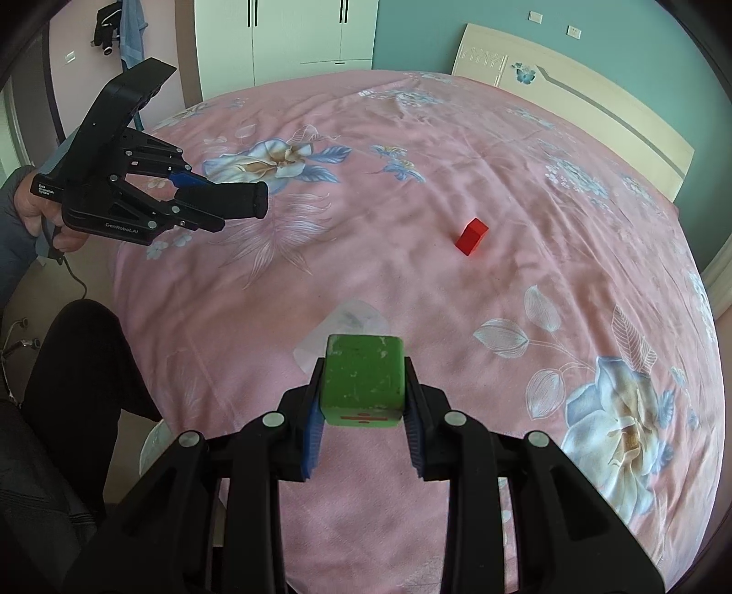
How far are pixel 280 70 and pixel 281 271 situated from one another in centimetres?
213.3

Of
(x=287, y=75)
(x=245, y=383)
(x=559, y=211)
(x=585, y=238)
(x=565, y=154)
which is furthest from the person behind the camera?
(x=287, y=75)

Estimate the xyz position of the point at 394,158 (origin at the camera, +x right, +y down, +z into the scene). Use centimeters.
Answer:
(5.1, -22.8, 40.9)

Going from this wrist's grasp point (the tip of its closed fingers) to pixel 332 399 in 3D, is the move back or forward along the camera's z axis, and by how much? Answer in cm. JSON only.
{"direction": "back", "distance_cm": 4.0}

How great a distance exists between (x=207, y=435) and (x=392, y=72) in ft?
5.298

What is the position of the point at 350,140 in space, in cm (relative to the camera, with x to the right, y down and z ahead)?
(-2.1, -28.2, 44.0)

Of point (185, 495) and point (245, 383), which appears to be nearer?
point (185, 495)

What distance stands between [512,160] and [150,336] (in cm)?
70.0

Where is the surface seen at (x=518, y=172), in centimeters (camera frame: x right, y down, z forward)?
(31.6, -25.7, 46.3)

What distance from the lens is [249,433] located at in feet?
0.225

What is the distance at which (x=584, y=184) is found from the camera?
1.725ft

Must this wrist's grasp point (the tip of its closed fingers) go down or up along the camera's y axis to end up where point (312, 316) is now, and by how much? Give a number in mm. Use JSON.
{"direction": "up", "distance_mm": 22}

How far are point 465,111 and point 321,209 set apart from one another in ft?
2.593

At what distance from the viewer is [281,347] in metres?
0.208

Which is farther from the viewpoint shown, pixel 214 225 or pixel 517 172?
pixel 517 172

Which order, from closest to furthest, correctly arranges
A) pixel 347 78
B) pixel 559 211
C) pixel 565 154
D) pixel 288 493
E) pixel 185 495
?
pixel 185 495 < pixel 288 493 < pixel 559 211 < pixel 565 154 < pixel 347 78

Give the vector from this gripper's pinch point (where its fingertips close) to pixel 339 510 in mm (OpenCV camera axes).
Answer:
(-16, 101, 16)

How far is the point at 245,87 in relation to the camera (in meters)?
1.413

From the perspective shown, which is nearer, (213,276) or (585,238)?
(213,276)

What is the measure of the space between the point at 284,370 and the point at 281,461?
0.137 metres

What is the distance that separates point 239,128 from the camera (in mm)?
494

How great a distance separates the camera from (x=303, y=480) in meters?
0.067

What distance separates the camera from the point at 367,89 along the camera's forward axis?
770 millimetres

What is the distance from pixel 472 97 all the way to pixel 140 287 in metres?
1.405

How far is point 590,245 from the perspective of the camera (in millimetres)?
338

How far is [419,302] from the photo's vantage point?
25.3 centimetres

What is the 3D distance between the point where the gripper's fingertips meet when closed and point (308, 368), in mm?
85
